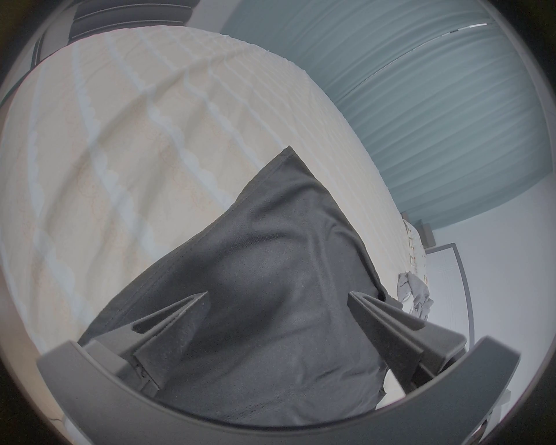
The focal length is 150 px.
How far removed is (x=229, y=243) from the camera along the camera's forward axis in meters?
0.131

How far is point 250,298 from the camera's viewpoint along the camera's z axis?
126 millimetres

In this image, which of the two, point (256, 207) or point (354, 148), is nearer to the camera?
point (256, 207)

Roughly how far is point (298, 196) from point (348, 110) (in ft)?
4.655

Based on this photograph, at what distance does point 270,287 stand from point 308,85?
934 mm

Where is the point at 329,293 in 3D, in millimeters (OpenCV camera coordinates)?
(72, 98, 190)

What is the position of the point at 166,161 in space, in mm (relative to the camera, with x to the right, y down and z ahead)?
(-103, -56, 113)

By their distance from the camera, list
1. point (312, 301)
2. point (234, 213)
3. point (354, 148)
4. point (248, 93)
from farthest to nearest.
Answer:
1. point (354, 148)
2. point (248, 93)
3. point (312, 301)
4. point (234, 213)

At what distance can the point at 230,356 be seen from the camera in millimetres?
95

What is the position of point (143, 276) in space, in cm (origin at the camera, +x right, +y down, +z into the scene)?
(-9.7, 3.9, 8.2)

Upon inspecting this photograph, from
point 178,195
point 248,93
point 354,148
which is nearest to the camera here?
point 178,195

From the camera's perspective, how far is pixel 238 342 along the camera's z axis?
4.09 inches

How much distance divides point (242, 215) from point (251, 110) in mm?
194

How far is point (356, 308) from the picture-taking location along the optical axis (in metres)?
0.073

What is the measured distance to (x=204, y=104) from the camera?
0.154 meters

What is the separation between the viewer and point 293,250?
0.570 ft

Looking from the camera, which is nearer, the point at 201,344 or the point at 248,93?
the point at 201,344

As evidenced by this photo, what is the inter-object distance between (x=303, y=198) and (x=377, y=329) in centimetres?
18.0

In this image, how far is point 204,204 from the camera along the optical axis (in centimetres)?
13.1

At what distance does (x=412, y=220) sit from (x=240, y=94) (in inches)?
77.03

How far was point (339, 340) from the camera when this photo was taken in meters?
0.177

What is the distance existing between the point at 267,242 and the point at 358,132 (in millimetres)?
1498
